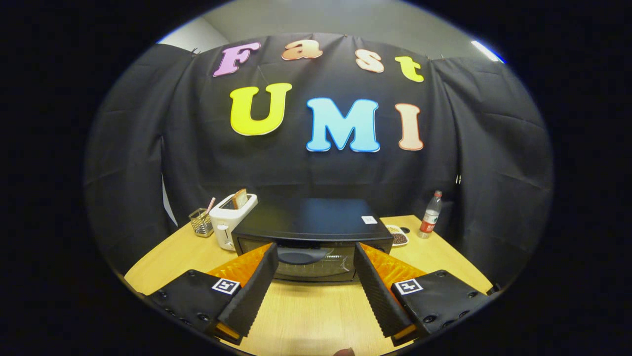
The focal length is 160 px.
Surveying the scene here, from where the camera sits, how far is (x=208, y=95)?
0.649 metres

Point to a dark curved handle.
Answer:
(301,255)

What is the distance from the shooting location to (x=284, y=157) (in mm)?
757

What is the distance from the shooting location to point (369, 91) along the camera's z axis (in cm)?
71.8

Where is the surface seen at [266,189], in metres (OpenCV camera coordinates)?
(-0.266, 0.029, 0.779)

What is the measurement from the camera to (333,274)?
0.302 meters

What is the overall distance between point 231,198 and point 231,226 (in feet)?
0.473

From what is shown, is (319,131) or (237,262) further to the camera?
(319,131)

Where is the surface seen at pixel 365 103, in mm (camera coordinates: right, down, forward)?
(238, -486, 728)

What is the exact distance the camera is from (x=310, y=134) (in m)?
0.745

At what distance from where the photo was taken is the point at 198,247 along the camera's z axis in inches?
15.05

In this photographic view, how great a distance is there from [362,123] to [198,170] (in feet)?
3.097

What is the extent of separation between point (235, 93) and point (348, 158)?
2.464 ft

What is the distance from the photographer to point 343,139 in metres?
0.757

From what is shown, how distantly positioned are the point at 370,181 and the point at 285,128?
523mm

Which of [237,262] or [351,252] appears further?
[351,252]

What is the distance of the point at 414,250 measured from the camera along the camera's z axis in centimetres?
42.5

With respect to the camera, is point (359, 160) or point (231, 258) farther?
point (359, 160)
